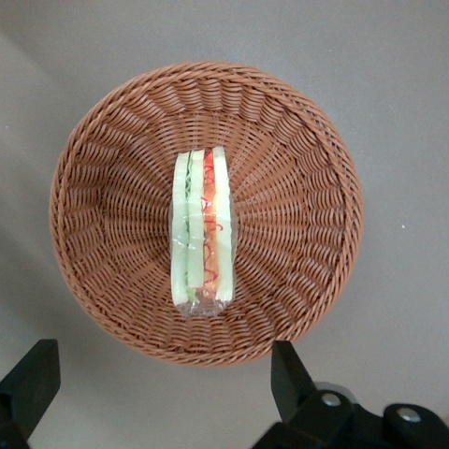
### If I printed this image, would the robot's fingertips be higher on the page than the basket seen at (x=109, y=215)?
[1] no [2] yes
1

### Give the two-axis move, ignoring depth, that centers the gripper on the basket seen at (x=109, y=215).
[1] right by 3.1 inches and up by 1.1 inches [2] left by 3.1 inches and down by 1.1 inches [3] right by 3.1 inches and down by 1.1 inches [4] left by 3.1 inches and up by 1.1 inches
4

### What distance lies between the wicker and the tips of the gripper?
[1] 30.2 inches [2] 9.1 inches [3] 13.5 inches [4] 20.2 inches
2

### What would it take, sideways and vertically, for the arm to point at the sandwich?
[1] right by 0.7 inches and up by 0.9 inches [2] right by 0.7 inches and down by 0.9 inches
1

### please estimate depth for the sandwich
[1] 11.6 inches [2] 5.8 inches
1

